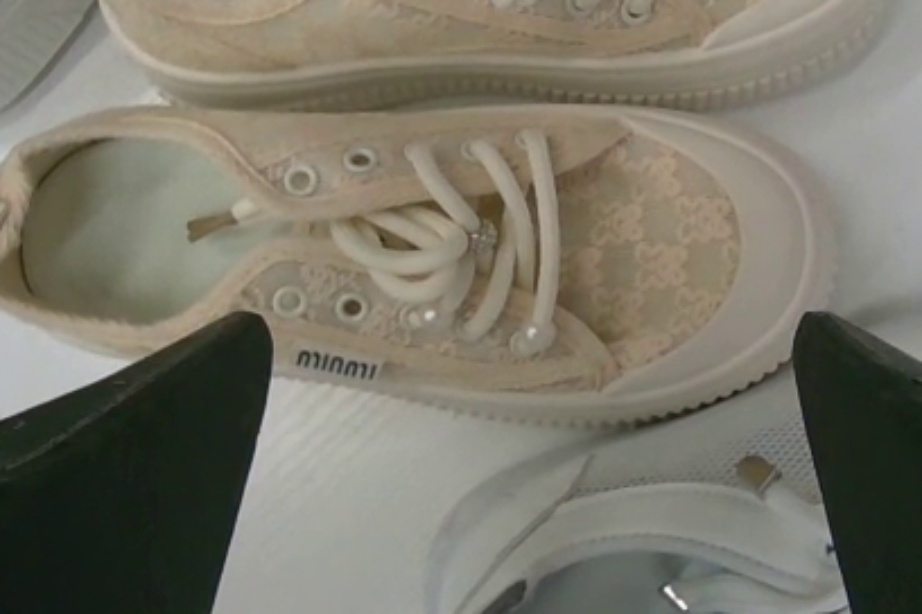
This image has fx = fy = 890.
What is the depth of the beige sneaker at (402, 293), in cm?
24.8
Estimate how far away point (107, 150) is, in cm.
24.0
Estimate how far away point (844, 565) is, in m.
0.13
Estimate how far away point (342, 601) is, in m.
0.28
